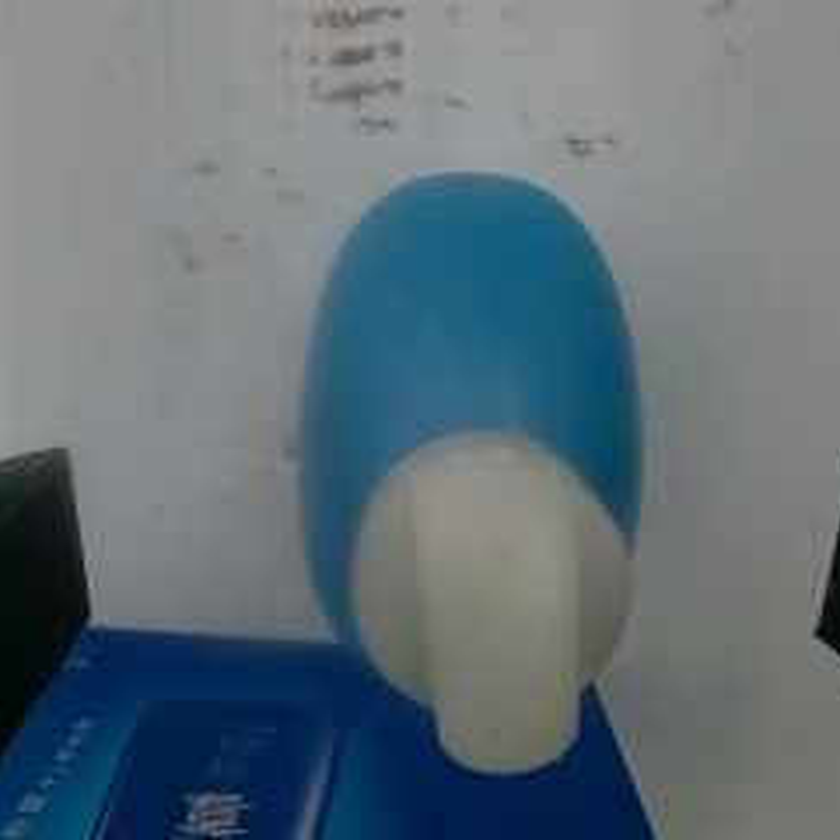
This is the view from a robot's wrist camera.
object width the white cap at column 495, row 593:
3.2 cm
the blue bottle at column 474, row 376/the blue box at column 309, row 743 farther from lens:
the blue box
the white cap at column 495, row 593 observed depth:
8.0 cm
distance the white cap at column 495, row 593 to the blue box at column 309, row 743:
18.5 cm
